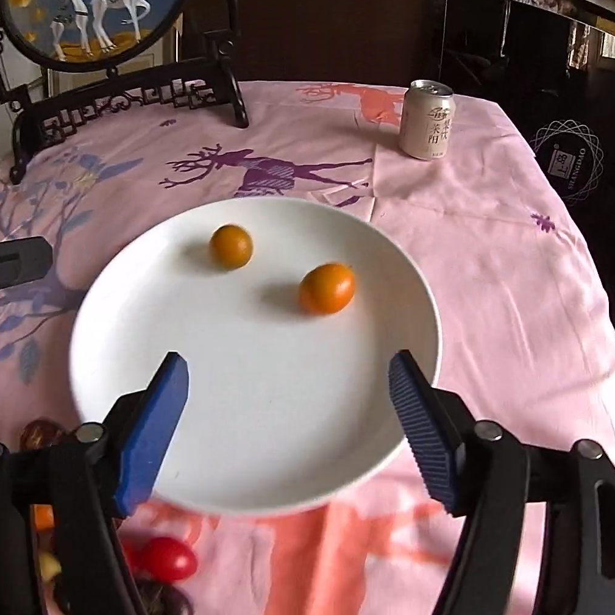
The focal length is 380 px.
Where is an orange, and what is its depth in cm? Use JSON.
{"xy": [328, 286], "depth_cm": 25.6}
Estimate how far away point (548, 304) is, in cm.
26.3
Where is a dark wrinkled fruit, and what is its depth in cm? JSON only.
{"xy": [40, 434], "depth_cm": 19.4}
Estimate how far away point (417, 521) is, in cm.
17.1
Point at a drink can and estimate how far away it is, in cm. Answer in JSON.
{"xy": [430, 107], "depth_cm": 38.4}
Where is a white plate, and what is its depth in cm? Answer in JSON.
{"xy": [287, 418], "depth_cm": 22.0}
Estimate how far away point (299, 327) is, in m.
0.27
